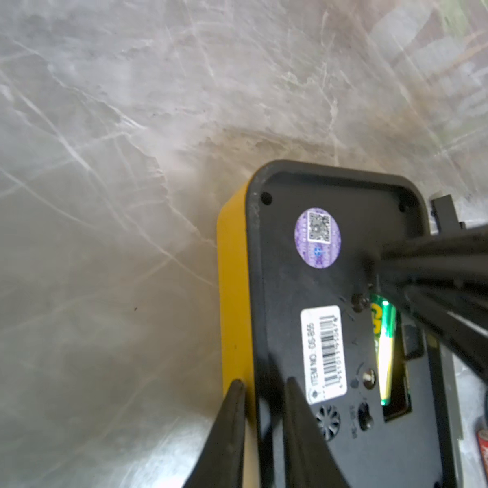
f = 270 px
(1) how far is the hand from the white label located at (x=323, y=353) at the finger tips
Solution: 2.9 cm.
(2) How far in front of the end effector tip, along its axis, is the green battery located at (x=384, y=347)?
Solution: 2.6 cm.
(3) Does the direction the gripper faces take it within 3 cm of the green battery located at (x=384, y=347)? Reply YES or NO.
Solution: NO.
